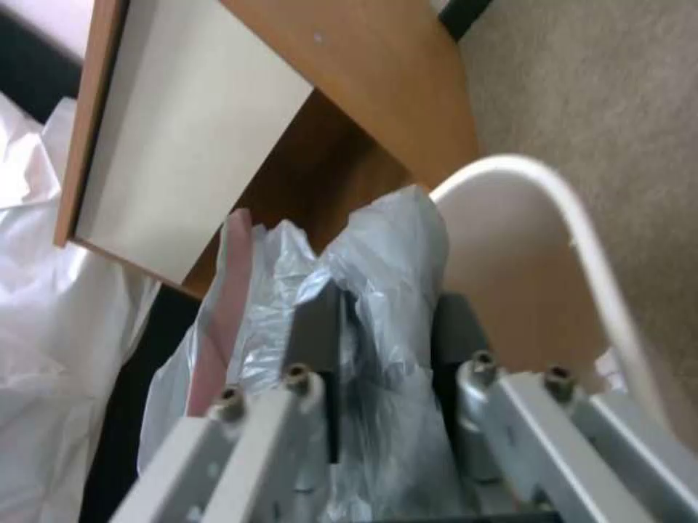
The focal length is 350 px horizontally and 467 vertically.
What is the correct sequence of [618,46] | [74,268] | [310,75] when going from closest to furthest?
1. [310,75]
2. [618,46]
3. [74,268]

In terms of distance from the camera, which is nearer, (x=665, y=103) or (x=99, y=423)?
(x=665, y=103)

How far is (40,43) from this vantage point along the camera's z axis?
0.632m

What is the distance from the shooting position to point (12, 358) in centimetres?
39.4

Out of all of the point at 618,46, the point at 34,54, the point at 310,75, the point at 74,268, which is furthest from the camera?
the point at 34,54

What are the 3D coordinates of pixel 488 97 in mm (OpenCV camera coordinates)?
(212, -186, 543)

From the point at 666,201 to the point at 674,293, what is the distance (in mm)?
69

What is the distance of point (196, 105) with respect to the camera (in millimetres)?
331

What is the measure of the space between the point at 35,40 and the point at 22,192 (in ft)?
0.834

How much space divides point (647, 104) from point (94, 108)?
54.3 centimetres

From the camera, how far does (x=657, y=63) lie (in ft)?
1.219

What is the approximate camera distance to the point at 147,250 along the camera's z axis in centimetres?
48.0

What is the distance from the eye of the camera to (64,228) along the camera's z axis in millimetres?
424

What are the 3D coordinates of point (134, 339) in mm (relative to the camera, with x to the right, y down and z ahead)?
(-332, 94, 540)

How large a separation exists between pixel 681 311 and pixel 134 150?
1.733 feet

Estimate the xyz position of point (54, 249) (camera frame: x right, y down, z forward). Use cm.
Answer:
(-44.5, -1.0, 52.5)

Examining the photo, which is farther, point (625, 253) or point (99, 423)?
point (99, 423)

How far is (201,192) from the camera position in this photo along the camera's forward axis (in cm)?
40.6

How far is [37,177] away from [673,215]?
31.90 inches

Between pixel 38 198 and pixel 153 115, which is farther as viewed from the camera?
pixel 38 198

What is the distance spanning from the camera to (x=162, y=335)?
0.573m

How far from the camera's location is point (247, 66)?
308 mm

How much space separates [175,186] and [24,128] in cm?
40.1
